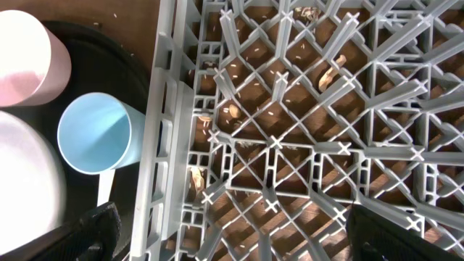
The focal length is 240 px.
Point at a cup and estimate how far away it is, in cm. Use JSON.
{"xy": [34, 54], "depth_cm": 32.1}
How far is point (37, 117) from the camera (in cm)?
32.5
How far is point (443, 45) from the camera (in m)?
0.23
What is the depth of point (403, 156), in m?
0.19
